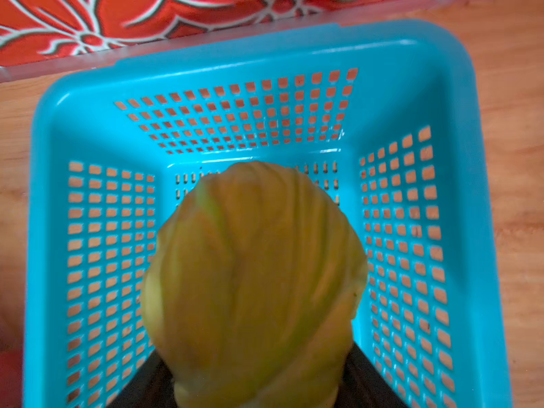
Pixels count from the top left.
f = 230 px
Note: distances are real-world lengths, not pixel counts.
Now find how far point (x=135, y=170) is from point (x=177, y=125). No need to be exact. Write numbers in words.
six centimetres

Does the camera see point (x=346, y=328) from a shorter distance than point (x=209, y=56)?
yes

is point (x=13, y=300) further away than 10 centimetres from cam
yes

What's the camera's distance to point (x=525, y=122)? No need to be exact. Write numbers in words.
twenty-one centimetres

Camera-to-point (x=135, y=170) range? No need to be exact. Write numbers in words.
twenty centimetres

Tell me if point (x=381, y=243) is nearer to the camera than 10 centimetres.
no

